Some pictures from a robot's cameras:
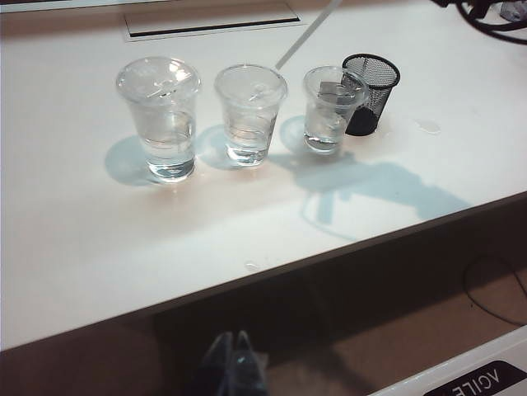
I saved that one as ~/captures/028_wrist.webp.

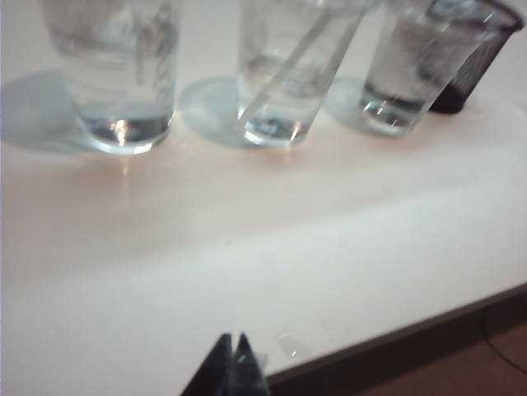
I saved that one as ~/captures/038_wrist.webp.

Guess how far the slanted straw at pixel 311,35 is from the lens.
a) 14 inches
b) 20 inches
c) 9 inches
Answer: c)
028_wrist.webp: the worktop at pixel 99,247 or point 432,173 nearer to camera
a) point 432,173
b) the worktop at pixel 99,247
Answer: b)
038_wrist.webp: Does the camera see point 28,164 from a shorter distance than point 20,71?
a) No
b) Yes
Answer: b)
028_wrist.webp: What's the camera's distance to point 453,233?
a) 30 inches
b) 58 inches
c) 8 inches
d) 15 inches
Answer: b)
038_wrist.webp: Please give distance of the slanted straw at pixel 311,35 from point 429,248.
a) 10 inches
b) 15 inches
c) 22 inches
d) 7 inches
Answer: d)
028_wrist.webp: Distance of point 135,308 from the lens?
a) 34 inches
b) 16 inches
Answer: b)
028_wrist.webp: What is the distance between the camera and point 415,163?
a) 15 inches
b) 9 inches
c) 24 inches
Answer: c)
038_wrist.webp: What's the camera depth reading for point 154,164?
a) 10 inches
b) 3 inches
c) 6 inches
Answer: a)
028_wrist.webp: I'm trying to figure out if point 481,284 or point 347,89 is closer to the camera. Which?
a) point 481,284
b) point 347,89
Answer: b)
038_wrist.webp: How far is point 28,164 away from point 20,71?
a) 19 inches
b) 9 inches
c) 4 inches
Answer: c)
